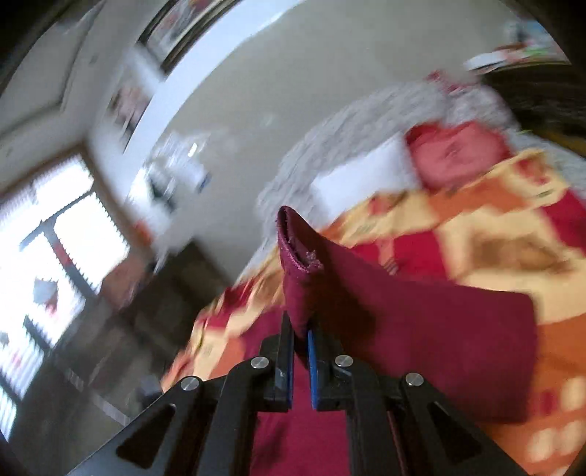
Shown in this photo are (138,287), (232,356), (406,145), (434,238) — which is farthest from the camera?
(138,287)

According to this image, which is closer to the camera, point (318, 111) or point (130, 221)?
point (318, 111)

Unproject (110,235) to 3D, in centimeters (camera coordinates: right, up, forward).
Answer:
(-210.7, 27.4, 195.8)

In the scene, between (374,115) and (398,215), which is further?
(374,115)

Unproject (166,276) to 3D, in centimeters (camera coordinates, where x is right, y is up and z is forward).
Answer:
(-104.8, -13.8, 163.9)

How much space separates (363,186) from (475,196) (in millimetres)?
476

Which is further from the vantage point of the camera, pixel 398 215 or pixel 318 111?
pixel 318 111

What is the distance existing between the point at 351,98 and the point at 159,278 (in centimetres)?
183.7

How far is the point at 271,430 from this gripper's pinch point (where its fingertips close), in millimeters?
258

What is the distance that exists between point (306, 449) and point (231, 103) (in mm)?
1622

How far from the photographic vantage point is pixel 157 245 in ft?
7.190

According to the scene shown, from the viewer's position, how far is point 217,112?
1220 millimetres

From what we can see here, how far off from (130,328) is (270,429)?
2238 mm

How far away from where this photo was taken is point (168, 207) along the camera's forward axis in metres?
1.829

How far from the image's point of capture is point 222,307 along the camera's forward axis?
2.392ft

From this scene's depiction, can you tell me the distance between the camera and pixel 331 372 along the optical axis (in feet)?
0.231

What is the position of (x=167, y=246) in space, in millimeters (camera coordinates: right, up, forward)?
(-1351, 145, 2145)

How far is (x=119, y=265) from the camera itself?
5.747 feet

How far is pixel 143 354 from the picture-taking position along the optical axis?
6.156ft

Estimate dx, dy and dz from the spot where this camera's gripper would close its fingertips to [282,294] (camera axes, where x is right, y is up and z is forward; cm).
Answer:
(-3.1, -5.0, 43.4)

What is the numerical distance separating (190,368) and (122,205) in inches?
97.47

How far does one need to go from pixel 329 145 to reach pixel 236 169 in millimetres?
786

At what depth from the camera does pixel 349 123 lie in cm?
81.6

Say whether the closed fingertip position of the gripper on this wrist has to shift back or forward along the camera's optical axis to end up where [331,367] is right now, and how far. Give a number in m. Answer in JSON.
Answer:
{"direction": "back", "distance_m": 0.058}

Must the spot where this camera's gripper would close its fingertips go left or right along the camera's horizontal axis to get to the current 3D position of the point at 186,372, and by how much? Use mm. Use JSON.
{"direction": "left", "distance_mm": 295}

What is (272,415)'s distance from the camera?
0.949 ft

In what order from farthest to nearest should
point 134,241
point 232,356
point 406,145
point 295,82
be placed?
point 134,241
point 295,82
point 406,145
point 232,356
